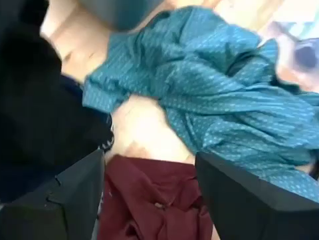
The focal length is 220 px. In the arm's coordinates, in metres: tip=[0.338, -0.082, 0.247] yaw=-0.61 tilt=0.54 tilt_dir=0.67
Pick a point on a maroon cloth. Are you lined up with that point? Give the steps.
Maroon cloth: pixel (149, 200)
Where the gripper would land: (113, 158)
Gap right in the picture ≈ 0.057 m
Gap up in the picture ≈ -0.064 m
Picture right, in the arm's axes = (cos(yaw), sin(yaw)) = (cos(-0.61), sin(-0.61)) = (0.820, -0.573)
Picture up, in the arm's axes = (-sin(yaw), cos(yaw)) = (0.573, 0.820)
Move = gap right · picture right + gap up · picture up = 0.057 · (0.820, -0.573) + (-0.064) · (0.573, 0.820) = (0.010, -0.085) m
New position = tip + move = (0.338, -0.082) + (0.010, -0.085) = (0.348, -0.167) m
Distance to move = √(0.010² + (-0.085)²) = 0.086 m
Lined up (within 0.02 m)? 0.086 ≥ 0.02, so no
